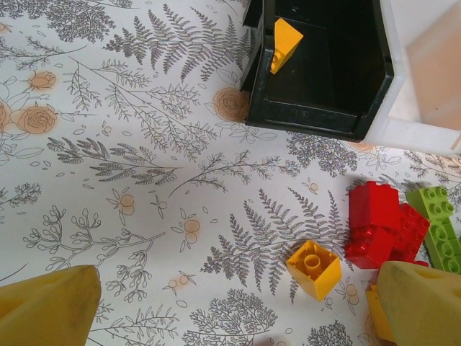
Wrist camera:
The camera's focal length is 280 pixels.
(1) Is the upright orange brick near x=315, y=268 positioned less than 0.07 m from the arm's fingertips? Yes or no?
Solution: No.
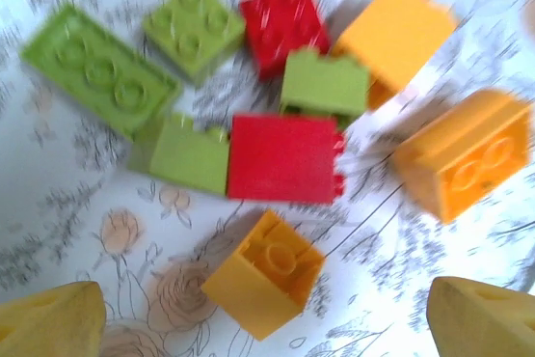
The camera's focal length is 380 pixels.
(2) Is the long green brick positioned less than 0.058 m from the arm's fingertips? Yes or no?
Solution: No.
